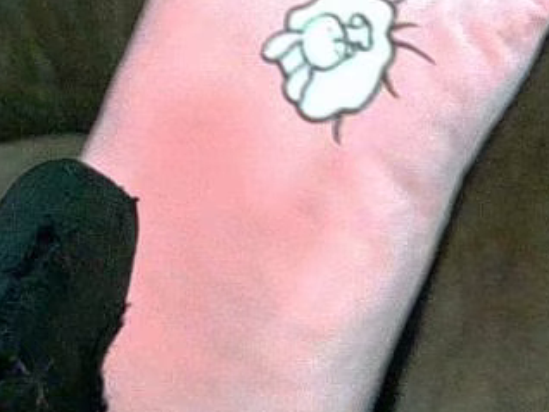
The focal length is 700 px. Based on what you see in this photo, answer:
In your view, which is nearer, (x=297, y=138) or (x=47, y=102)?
(x=297, y=138)

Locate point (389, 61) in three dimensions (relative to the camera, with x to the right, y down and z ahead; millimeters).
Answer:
(63, -79, 373)

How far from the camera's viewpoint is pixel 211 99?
411 mm

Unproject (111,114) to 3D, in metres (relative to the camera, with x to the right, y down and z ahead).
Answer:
(-0.109, -0.062, 0.471)

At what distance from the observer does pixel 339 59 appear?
1.248 feet

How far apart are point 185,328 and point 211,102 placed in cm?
13.0

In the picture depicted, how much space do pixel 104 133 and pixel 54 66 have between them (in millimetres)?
262

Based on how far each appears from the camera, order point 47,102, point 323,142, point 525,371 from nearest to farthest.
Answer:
point 525,371 → point 323,142 → point 47,102

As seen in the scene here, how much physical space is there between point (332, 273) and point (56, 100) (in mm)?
449

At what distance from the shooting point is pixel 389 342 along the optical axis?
1.322ft

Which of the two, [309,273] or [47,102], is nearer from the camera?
[309,273]

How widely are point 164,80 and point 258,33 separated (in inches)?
2.80

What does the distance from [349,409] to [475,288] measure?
0.325ft

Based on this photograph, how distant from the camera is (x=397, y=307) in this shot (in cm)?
39.6

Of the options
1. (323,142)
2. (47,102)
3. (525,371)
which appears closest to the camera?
(525,371)

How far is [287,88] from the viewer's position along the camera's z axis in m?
0.389

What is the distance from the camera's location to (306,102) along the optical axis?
15.07 inches

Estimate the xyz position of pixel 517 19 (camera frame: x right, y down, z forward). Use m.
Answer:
(0.135, -0.103, 0.376)

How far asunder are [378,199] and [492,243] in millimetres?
65

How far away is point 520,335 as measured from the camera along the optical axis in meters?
0.332

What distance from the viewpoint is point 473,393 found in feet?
1.123

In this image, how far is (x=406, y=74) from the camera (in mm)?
371

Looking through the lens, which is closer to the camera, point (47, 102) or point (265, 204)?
point (265, 204)
